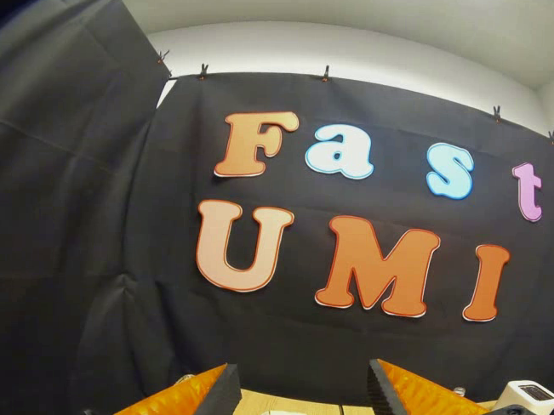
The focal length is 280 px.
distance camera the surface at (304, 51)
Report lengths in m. 1.208 meters.
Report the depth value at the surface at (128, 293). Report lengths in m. 0.763 meters.
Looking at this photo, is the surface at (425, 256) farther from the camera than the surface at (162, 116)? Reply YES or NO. NO.
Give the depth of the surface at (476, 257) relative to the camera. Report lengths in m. 0.687 meters.
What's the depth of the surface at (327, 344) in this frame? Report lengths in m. 0.708 meters.
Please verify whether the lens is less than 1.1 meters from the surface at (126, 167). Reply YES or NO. YES.
